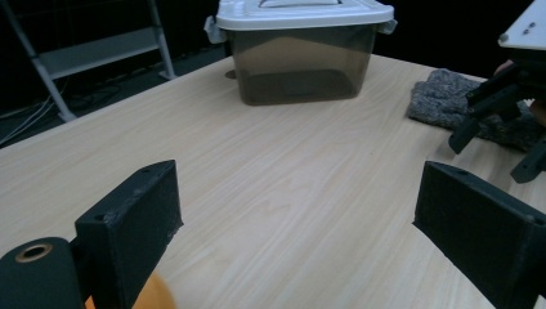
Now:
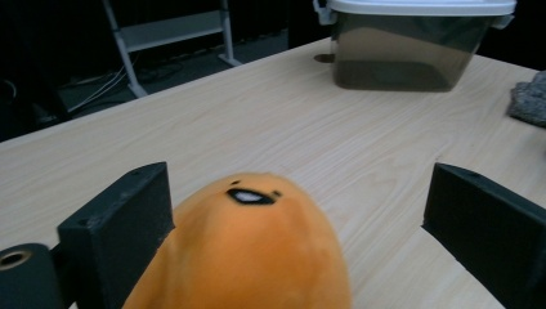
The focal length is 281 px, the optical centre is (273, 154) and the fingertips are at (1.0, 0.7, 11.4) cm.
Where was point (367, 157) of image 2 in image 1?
[264, 182]
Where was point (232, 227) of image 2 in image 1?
out of view
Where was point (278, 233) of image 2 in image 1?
out of view
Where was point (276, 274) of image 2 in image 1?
out of view
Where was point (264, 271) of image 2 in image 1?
out of view
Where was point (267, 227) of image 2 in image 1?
out of view
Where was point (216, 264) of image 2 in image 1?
out of view
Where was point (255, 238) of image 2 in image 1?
out of view
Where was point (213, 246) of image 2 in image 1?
out of view
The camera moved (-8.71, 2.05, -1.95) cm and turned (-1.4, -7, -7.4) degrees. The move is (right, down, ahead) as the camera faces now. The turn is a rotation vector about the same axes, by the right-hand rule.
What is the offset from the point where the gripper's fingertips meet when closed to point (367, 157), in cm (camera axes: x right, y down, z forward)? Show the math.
In image 1: (264, 182)
Lens distortion: small
With the camera's turn undone = (264, 182) rotated by (1.4, 7, 7.4) degrees = (295, 176)
Shift in x = 295 - 367 = -72 px
Pixels from centre = 295 - 273 = 22 px
Depth = (focal length · move right - pixels from centre · move ahead) / shift = (281 · (-8.71) - 22 · (-1.95)) / (-72) = (-2447.51 - (-42.9)) / (-72) = -2404.61 / (-72) = 33.4 cm
Right of the camera = (x - centre x) · depth / focal length = (367 - 273) · 33.4 / 281 = 11.2 cm
Down from the camera = (y - centre y) · depth / focal length = (157 - 154) · 33.4 / 281 = 0.4 cm
From the fingertips = (right, down, depth) - fingertips = (11.2, 0.4, 33.4) - (1.0, 0.7, 11.4) = (10.2, -0.3, 22.0) cm
If I closed now, would that point be between the fingertips? no
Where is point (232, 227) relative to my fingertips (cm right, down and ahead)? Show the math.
In image 1: out of view, so can't triangulate
Depth ≈ 13.3 cm
Right of the camera = (x - centre x) · depth / focal length = (232 - 273) · 13.3 / 281 = -1.9 cm
Down from the camera = (y - centre y) · depth / focal length = (227 - 154) · 13.3 / 281 = 3.5 cm
From the fingertips = (right, down, depth) - fingertips = (-1.9, 3.5, 13.3) - (1.0, 0.7, 11.4) = (-2.9, 2.8, 1.9) cm
If I closed now, would that point be between the fingertips? no
